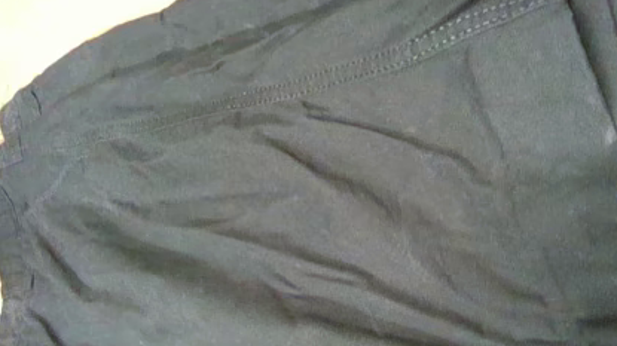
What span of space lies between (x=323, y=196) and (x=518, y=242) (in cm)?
10.1

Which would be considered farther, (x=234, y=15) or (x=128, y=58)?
(x=128, y=58)

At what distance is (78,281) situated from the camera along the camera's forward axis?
1.303 feet

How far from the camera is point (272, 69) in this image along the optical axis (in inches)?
10.75

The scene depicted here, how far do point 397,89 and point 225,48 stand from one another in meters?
0.119

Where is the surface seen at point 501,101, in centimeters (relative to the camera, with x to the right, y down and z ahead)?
(8.0, -2.9, 19.5)

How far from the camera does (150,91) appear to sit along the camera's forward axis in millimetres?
335

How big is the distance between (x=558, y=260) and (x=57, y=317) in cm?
39.9

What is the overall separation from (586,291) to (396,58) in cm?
12.9

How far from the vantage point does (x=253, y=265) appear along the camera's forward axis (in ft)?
0.940

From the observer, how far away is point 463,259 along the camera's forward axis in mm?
210

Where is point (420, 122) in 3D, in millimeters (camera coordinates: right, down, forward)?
(51, -23, 219)

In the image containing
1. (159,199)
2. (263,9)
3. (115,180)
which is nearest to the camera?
(263,9)

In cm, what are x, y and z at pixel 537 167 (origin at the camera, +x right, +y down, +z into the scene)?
(9.3, -0.3, 18.8)

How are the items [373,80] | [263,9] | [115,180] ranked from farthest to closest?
1. [115,180]
2. [263,9]
3. [373,80]

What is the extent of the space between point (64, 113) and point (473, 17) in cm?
33.3

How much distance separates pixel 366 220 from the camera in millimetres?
240

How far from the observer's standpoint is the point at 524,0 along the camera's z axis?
0.615 ft

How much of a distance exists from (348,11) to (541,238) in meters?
0.139

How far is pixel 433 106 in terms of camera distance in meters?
0.214

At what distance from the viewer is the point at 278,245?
27.4cm

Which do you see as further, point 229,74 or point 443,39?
point 229,74

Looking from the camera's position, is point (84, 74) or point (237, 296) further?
point (84, 74)
